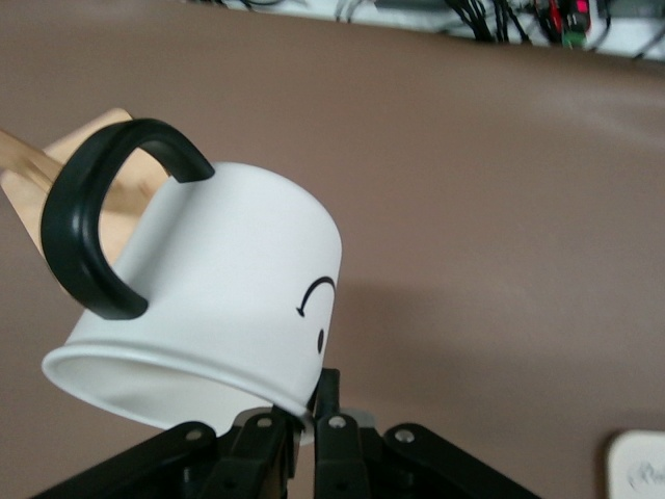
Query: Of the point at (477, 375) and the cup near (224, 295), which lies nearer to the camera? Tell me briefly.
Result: the cup near (224, 295)
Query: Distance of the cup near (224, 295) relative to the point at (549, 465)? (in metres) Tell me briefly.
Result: ~0.464 m
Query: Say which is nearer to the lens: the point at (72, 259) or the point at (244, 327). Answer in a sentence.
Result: The point at (72, 259) is in front.
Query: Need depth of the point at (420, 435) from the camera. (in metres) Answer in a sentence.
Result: It's 0.110 m away.
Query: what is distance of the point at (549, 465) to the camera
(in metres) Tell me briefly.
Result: 0.435 m, roughly.
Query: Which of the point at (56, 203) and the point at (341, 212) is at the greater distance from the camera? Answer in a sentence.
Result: The point at (341, 212), it's more distant.
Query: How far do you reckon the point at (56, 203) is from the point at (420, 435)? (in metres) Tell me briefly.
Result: Approximately 0.110 m.
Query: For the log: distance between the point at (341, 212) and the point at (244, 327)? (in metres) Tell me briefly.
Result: About 0.352 m.
